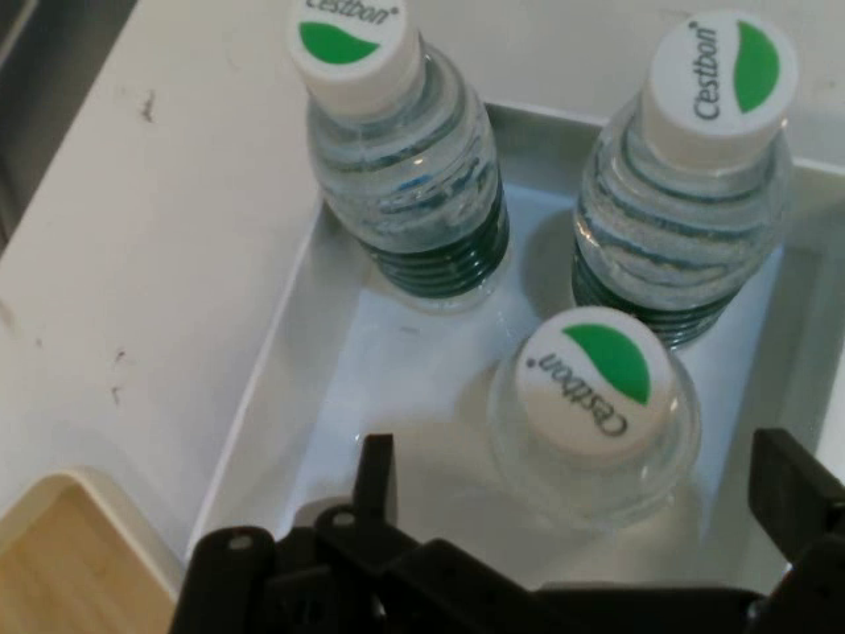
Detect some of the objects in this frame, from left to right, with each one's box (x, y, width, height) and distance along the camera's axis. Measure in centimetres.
1. wooden tray: [0, 468, 182, 166], 37.9 cm
2. white plastic tray: [191, 107, 654, 485], 37.6 cm
3. clear plastic water bottle: [289, 0, 221, 309], 23.2 cm
4. clear plastic water bottle: [573, 11, 226, 335], 20.5 cm

